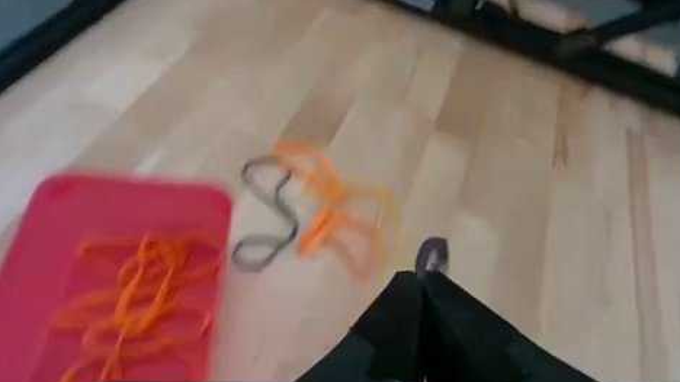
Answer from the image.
Need to know if point (368, 131) is further from the camera than point (237, 318).
Yes.
So how far away from us is point (528, 237) in this picture in cm? Number only.
44.9
Relative to the camera, is point (606, 339) farther off than point (320, 53)?
No.
If I'm looking through this camera, how far away is point (388, 44) in cm? Number only.
61.4
